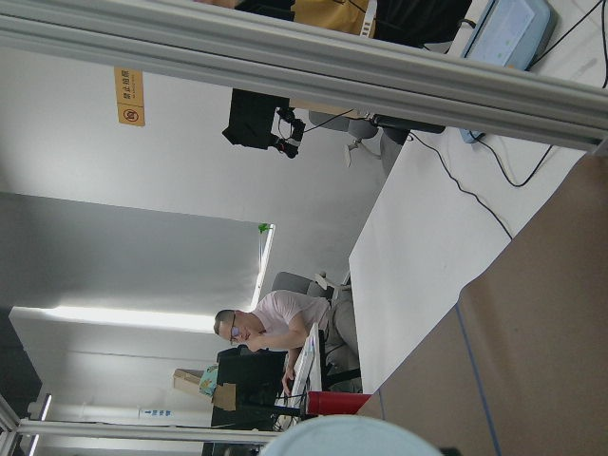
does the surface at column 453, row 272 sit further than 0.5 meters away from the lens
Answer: Yes
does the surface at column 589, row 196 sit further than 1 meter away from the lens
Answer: No
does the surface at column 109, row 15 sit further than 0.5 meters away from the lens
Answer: No
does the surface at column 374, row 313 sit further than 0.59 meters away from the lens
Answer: Yes
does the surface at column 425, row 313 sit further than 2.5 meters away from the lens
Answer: No
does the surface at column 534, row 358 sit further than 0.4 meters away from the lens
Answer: Yes
